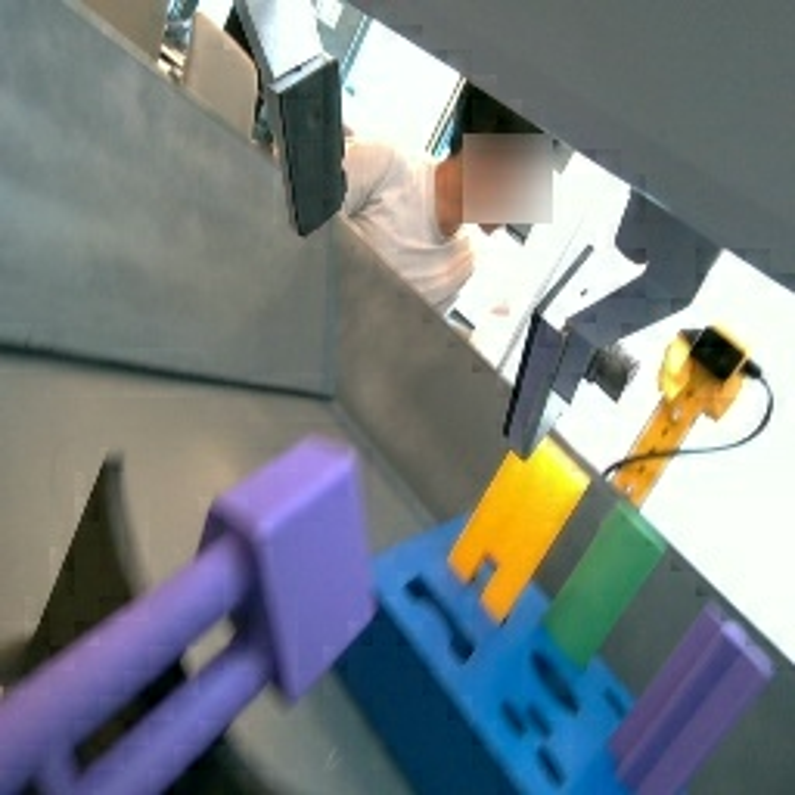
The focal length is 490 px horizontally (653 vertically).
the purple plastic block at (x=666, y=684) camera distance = 12.4 inches
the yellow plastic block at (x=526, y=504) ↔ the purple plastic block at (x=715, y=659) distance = 5.1 inches
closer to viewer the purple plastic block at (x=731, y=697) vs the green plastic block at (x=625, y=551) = the purple plastic block
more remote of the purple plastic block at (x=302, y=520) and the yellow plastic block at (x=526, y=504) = the yellow plastic block
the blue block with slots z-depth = 10.3 inches
